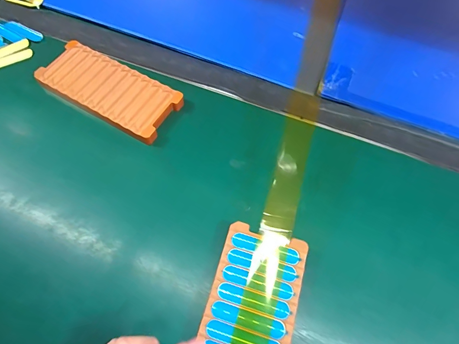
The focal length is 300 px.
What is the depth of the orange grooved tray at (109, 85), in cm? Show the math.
Endpoints: (33, 72), (157, 134)
Physical size ≈ 16.7 cm
Size in pixels = √((157 − 33)² + (134 − 72)²) = 139 px
Depth = focal length × physical size / size in pixels = 300 × 16.7 / 139 = 36.0 cm
